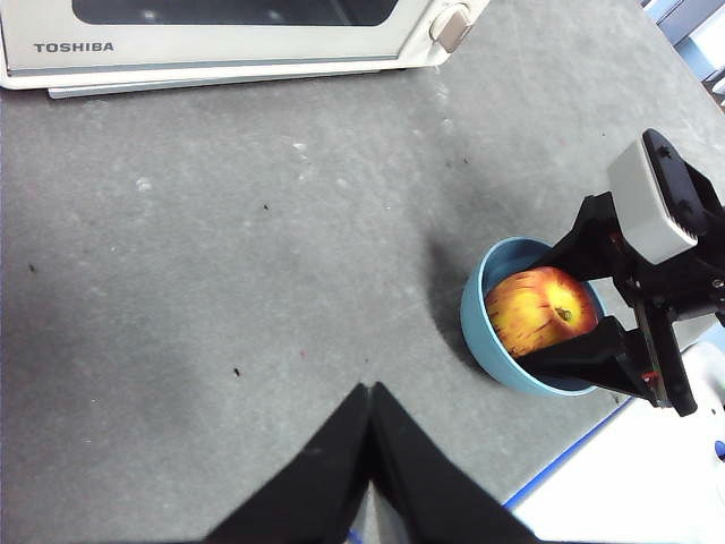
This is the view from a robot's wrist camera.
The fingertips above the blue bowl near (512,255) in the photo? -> no
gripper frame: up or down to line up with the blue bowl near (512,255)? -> down
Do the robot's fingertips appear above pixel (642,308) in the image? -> no
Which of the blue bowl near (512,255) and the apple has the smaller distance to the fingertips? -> the apple
